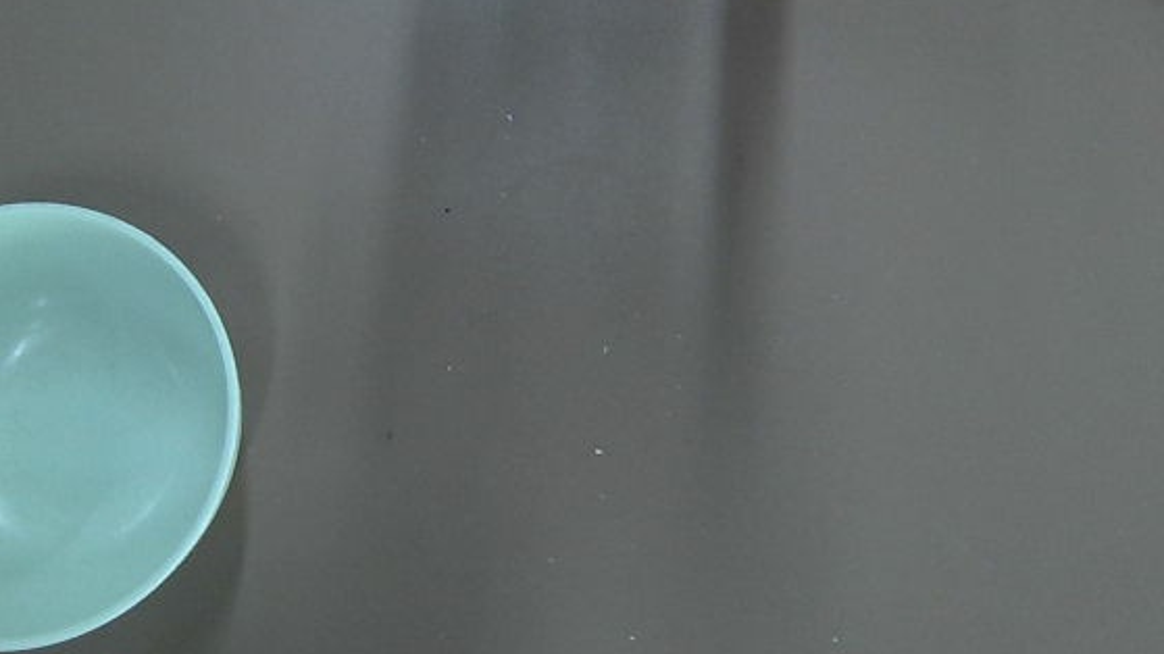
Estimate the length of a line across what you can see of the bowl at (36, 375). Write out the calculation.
Real size ≈ 13.6 cm
Opposite edges: (35, 205), (35, 646)
Size in the image = 646 − 205 = 441 px
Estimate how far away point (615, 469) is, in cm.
34.5
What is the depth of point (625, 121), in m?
0.372
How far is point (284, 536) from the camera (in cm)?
34.1
